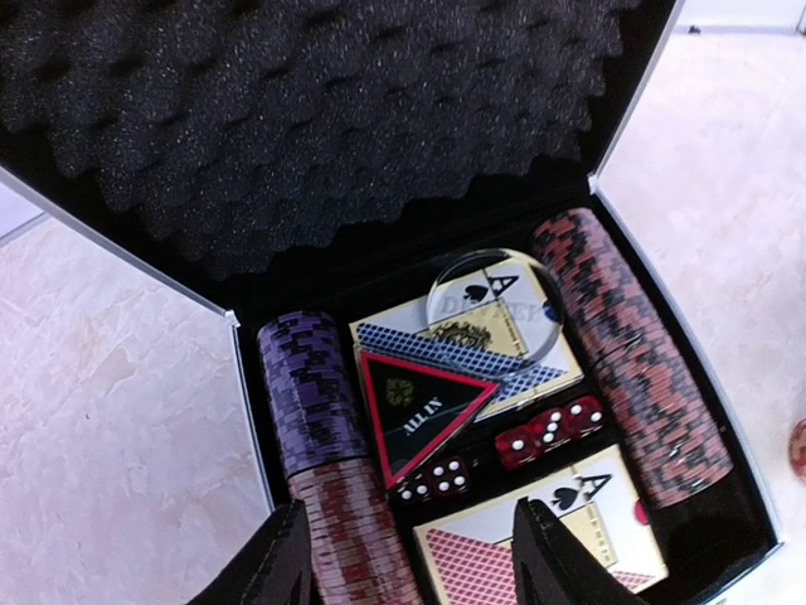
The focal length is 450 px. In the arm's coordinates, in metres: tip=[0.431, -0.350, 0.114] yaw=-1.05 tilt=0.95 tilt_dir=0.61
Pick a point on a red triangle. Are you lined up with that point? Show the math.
Red triangle: pixel (409, 434)
Where the gripper would land if lowered vertically: (436, 522)
Error right in the image ≈ -0.008 m
Error up in the image ≈ 0.036 m
Image right, in the arm's axes = (cos(yaw), sin(yaw)) = (cos(-1.05), sin(-1.05)) = (0.498, -0.867)
Image up, in the arm's axes = (-sin(yaw), cos(yaw)) = (0.867, 0.498)
Move = error right × image right + error up × image up = -0.008 × (0.498, -0.867) + 0.036 × (0.867, 0.498) = (0.027, 0.025) m
Goal = tip + move = (0.431, -0.350) + (0.027, 0.025) = (0.458, -0.325) m
Distance to move = √(0.027² + 0.025²) = 0.037 m
Lined up (within 0.02 m)? 0.037 ≥ 0.02, so no
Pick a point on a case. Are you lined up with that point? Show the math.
Case: pixel (375, 265)
Where the gripper would land if lowered vertically: (436, 522)
Error right in the image ≈ -0.022 m
Error up in the image ≈ 0.113 m
Image right, in the arm's axes = (cos(yaw), sin(yaw)) = (cos(-1.05), sin(-1.05)) = (0.498, -0.867)
Image up, in the arm's axes = (-sin(yaw), cos(yaw)) = (0.867, 0.498)
Move = error right × image right + error up × image up = -0.022 × (0.498, -0.867) + 0.113 × (0.867, 0.498) = (0.087, 0.075) m
Goal = tip + move = (0.431, -0.350) + (0.087, 0.075) = (0.518, -0.275) m
Distance to move = √(0.087² + 0.075²) = 0.115 m
Lined up (within 0.02 m)? 0.115 ≥ 0.02, so no
